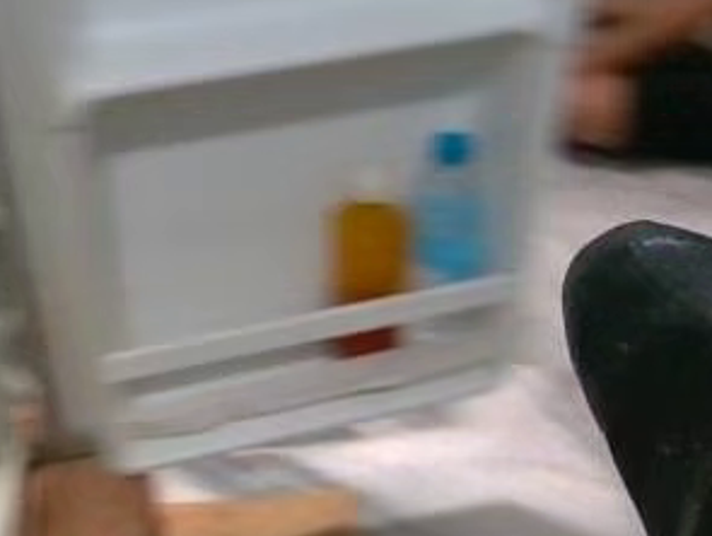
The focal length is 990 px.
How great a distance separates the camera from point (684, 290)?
90mm

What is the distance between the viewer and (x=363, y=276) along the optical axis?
72.2 cm

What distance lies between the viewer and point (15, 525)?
76.5 centimetres

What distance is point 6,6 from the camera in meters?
0.501

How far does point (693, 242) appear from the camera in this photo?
0.102 meters

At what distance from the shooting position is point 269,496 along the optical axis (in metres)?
1.053

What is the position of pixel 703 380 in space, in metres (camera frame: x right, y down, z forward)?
(0.027, 0.009, 0.083)

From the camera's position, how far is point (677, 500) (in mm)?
86

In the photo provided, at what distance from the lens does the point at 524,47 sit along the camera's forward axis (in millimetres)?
638

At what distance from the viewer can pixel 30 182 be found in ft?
1.834
